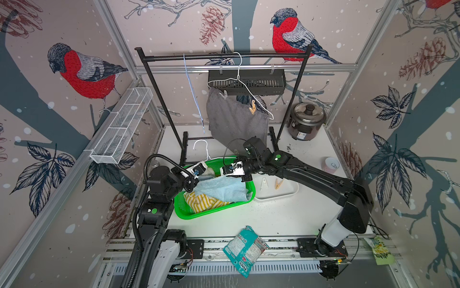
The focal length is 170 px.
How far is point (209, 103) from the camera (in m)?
0.89
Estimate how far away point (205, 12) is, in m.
0.79
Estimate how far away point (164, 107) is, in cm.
81.7
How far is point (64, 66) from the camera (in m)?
0.59
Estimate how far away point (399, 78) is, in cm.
68.8
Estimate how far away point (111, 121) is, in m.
0.75
